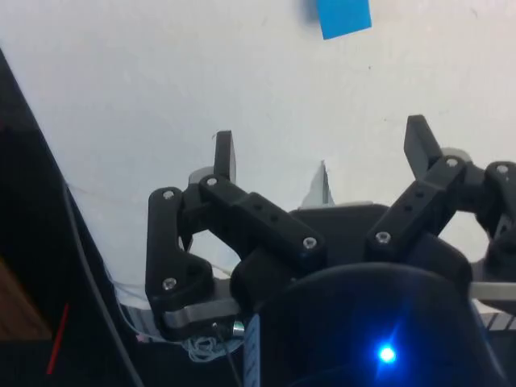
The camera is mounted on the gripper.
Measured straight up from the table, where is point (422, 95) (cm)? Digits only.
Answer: 0.0
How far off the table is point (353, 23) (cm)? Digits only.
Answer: 5.4
